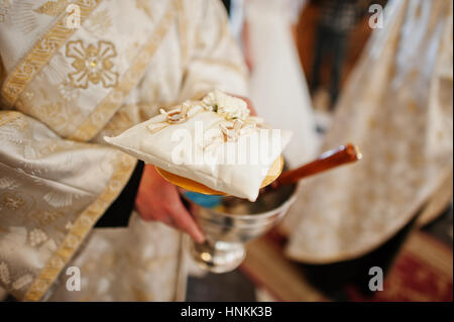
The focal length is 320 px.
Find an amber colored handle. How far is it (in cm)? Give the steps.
Position in the image: (320, 165)
Endpoints: (271, 184), (358, 148)
Apparent span = √((358 − 271)² + (184 − 148)²) = 94 px
Physical span ≈ 12.8 cm
Distance from the camera = focal length × physical span ÷ apparent span = 320 × 12.8 ÷ 94 = 43.6 cm
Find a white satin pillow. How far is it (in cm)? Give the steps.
Position in the image: (209, 143)
Endpoints: (104, 137), (279, 153)
Apparent span = √((279 − 104)² + (153 − 137)²) = 176 px
Physical span ≈ 18.6 cm
Distance from the camera = focal length × physical span ÷ apparent span = 320 × 18.6 ÷ 176 = 33.8 cm
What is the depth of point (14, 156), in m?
0.409
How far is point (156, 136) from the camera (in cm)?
33.9
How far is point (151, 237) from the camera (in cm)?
63.8
